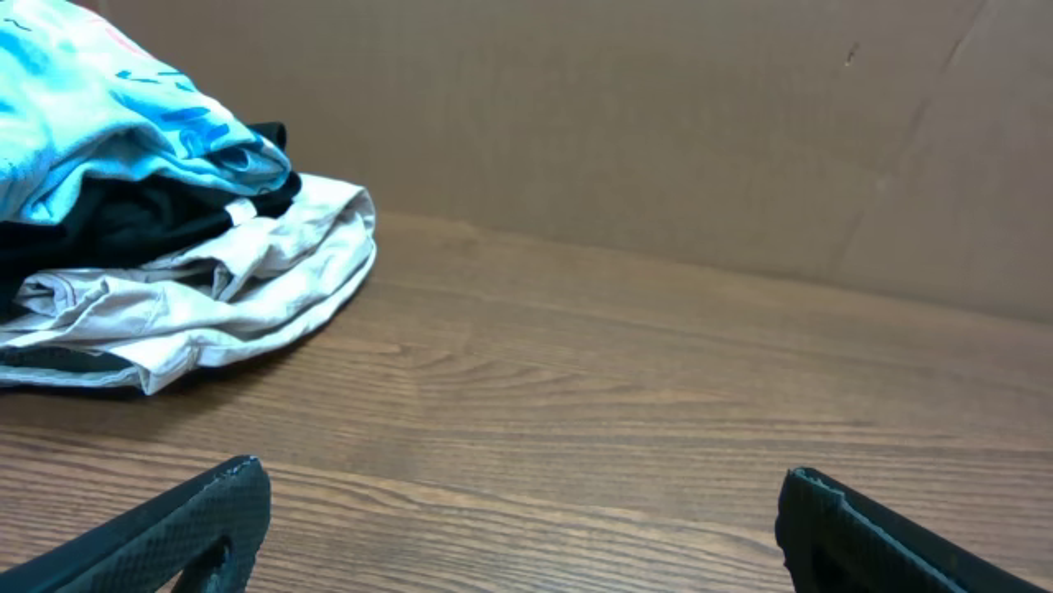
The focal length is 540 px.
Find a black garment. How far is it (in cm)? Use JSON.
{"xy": [134, 221], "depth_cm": 28.2}
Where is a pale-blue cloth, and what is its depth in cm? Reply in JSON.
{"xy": [107, 116], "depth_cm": 26.7}
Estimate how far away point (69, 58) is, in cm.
31.1
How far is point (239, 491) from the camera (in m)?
0.086
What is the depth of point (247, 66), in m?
0.527
